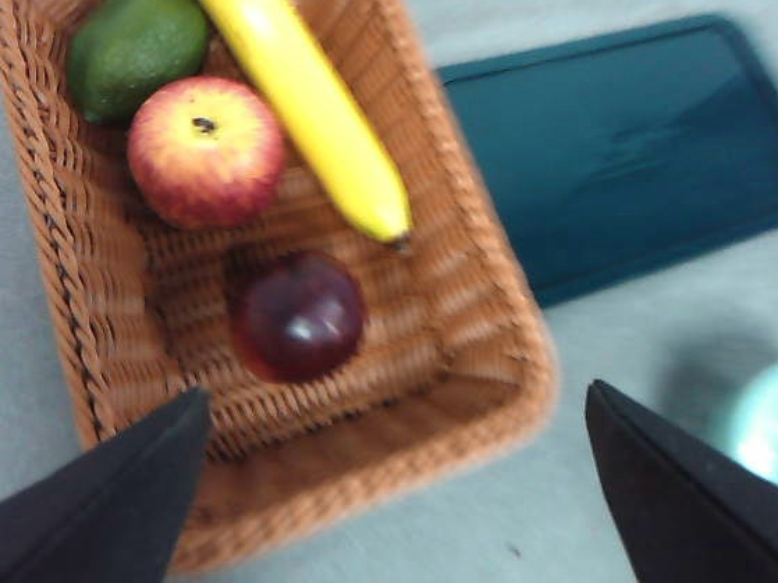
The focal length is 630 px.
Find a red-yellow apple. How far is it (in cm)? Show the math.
Pixel: (206, 149)
Endpoints: (127, 157), (284, 146)
Span in pixels = √((284 − 127)² + (157 − 146)²) = 157 px
Physical span ≈ 6.8 cm
Distance = focal length × physical span / span in pixels = 630 × 6.8 / 157 = 27.3 cm
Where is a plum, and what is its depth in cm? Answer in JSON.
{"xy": [299, 316], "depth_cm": 26.1}
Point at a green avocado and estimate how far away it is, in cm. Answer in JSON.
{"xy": [134, 43], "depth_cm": 29.3}
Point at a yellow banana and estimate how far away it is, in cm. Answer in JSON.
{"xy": [294, 70], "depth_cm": 31.3}
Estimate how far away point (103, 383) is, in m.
0.248
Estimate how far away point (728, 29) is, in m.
0.458
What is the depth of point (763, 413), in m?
0.369
